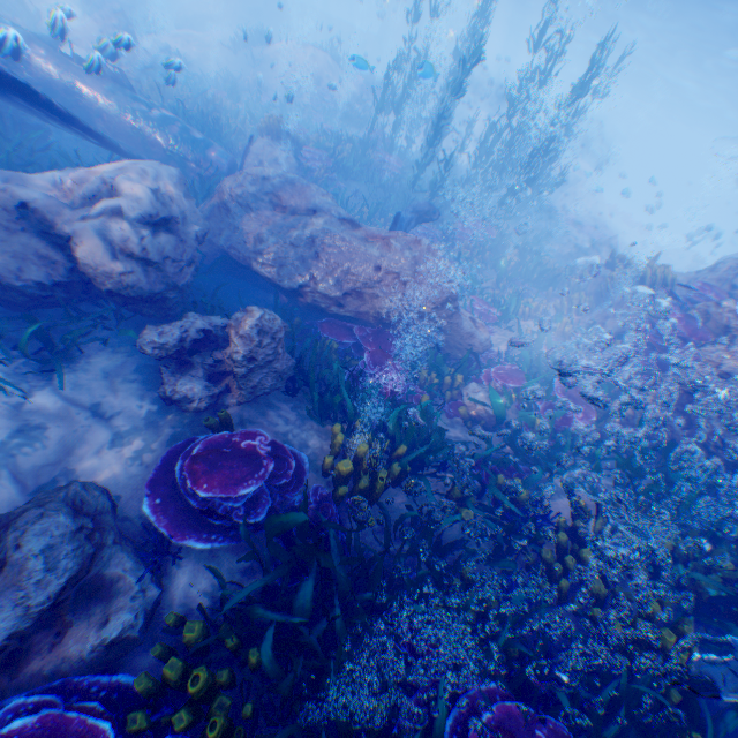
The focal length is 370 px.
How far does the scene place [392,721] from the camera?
3.51 meters

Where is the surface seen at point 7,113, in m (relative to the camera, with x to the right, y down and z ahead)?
(-8.50, -6.01, 8.68)

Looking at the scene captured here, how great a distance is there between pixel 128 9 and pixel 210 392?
30.6 m

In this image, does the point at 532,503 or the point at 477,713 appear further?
the point at 532,503

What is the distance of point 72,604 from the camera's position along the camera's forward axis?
137 inches

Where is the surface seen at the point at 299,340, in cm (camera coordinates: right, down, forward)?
(-151, -61, 800)

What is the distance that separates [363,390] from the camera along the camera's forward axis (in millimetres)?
6184

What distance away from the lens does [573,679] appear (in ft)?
12.1

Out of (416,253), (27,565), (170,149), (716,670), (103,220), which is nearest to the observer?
(27,565)

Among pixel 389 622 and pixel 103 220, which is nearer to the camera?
pixel 389 622

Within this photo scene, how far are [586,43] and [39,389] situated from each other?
5371cm

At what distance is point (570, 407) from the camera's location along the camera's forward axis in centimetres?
657

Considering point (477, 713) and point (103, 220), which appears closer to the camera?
point (477, 713)

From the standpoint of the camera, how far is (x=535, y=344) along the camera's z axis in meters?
9.69

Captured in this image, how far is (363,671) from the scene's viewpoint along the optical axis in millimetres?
3781

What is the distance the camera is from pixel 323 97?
71.7 ft

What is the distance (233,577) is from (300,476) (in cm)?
139

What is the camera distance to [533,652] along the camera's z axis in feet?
12.3

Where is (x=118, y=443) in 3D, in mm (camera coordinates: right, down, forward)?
(-3473, 1030, 5109)

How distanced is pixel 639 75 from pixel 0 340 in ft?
191

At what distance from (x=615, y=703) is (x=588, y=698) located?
0.28 metres

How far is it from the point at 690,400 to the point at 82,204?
1013cm

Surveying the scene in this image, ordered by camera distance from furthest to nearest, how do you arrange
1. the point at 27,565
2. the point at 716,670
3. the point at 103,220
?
the point at 103,220
the point at 716,670
the point at 27,565
